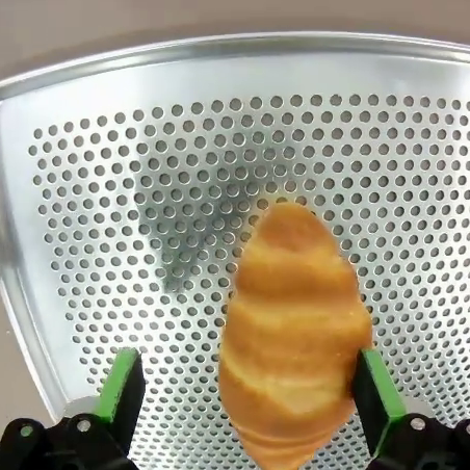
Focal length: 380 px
Q1. How wide is the bread seen at (296, 329), for grasping purposes (cm)?
A1. approximately 5.2 centimeters

Q2. What distance is the perforated metal tray from the camera at (cm)?
A2. approximately 15.2 centimeters

